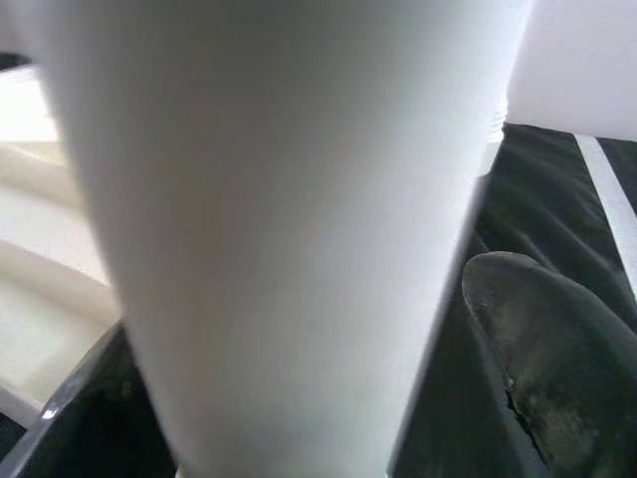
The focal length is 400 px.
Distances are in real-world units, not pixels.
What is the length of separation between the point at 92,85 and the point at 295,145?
0.05 m

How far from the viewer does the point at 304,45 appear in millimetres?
74

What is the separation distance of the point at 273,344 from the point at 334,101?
0.151ft

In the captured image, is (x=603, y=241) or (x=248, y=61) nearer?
(x=248, y=61)

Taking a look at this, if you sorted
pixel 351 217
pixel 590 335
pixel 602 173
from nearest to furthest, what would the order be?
pixel 590 335 → pixel 351 217 → pixel 602 173

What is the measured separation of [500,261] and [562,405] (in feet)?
0.15

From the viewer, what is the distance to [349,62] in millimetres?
82

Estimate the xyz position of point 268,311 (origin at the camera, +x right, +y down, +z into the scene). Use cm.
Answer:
(-0.8, 1.2, 6.5)

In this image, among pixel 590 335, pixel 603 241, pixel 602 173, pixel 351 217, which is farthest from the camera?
pixel 602 173

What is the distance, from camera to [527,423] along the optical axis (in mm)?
66

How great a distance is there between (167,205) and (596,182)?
41.7 cm

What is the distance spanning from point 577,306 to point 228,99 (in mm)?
67

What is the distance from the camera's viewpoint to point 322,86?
75 mm

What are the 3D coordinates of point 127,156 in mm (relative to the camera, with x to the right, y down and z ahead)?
(-39, -16, 82)

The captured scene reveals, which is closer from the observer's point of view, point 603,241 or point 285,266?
point 285,266

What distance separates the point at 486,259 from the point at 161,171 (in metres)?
0.08

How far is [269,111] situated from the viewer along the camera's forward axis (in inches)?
2.80

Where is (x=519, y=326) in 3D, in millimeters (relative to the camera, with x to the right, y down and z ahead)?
(37, 17, 74)

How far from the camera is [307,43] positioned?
74 mm

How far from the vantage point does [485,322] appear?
8.2 cm

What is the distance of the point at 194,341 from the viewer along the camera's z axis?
6.3 cm

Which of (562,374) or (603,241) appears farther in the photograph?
(603,241)

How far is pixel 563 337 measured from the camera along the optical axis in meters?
0.07
